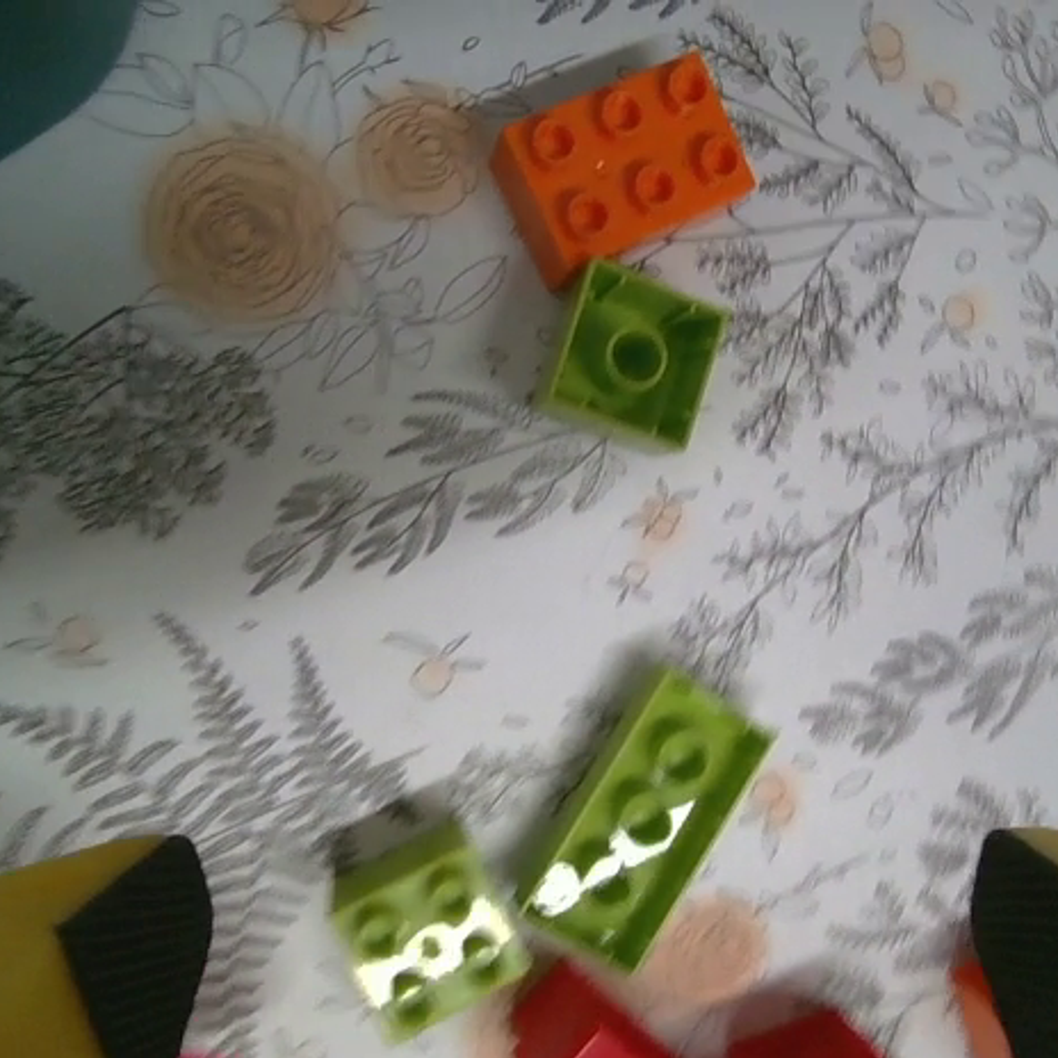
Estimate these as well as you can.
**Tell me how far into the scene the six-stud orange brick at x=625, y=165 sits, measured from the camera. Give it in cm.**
18.6 centimetres.

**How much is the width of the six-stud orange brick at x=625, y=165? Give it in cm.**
3.3 centimetres.

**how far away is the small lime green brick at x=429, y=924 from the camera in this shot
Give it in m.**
0.181 metres.

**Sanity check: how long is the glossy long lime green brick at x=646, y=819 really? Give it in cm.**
6.4 centimetres.

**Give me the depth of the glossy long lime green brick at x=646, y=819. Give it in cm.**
20.3 centimetres.

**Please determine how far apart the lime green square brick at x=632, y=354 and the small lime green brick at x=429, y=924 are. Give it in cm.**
12.5 centimetres.

